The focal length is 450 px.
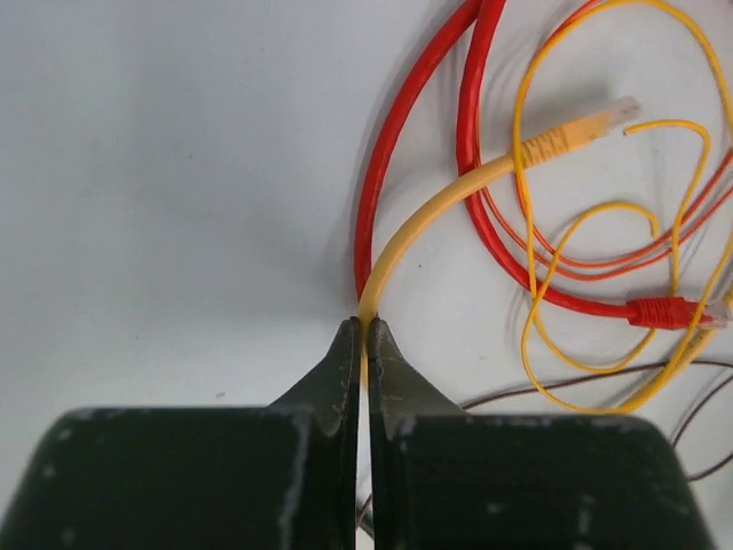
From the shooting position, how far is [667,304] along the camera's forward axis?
0.184 m

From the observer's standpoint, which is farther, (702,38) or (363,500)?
(702,38)

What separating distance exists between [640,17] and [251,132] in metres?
0.129

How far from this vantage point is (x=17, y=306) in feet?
0.429

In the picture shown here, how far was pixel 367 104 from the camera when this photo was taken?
0.132 m

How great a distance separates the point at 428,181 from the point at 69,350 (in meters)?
0.126

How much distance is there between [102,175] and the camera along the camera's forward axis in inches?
4.83

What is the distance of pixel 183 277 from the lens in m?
0.139

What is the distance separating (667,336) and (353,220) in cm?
16.0

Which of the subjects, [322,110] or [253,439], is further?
[322,110]

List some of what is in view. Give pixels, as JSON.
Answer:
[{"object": "red cable", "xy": [385, 144]}, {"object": "yellow cable", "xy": [423, 219]}]

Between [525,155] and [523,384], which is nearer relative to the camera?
[525,155]

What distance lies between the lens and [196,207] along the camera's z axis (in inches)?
5.21

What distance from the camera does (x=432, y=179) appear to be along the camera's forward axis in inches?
5.77

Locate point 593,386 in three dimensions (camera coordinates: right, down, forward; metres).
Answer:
(0.103, 0.050, 0.205)

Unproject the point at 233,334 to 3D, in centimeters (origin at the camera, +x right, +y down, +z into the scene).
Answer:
(-4.6, 1.9, 15.1)

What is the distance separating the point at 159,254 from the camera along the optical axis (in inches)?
5.31

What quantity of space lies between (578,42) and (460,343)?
0.363ft
